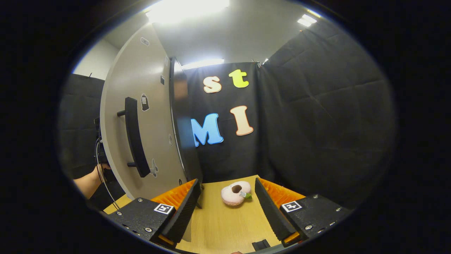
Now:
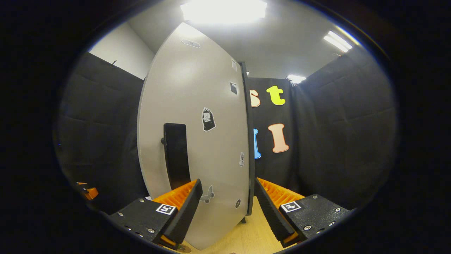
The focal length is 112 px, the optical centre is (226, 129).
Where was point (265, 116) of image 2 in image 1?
[226, 100]
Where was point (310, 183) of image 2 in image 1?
[281, 168]
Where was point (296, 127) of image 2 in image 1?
[261, 108]
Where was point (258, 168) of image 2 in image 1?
[223, 153]
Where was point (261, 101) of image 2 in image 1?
[223, 86]
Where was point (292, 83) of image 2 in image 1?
[259, 65]
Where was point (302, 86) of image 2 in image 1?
[266, 66]
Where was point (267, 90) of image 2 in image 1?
[230, 74]
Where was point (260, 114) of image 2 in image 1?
[221, 98]
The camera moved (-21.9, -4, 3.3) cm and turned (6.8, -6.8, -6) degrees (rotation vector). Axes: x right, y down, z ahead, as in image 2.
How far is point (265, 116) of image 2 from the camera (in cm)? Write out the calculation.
Match in image 1: (226, 100)
Lens distortion: too large to triangulate
Depth ~ 99.9 cm
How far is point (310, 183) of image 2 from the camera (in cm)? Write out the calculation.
Match in image 1: (281, 168)
Lens distortion: too large to triangulate
Depth ~ 63.2 cm
